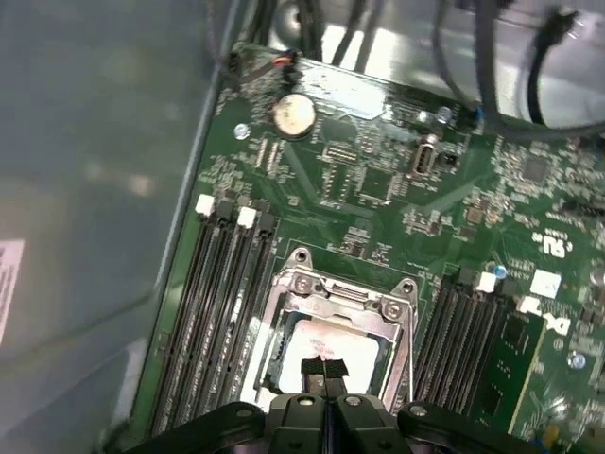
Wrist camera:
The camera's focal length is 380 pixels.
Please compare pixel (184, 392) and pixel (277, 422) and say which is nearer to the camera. Going with pixel (277, 422).
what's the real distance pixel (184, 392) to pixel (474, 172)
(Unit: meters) Around 0.188m, point to point.
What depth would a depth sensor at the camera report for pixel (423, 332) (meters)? I'd estimate 0.191m.
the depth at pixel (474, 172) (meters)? It's roughly 0.188m from the lens.
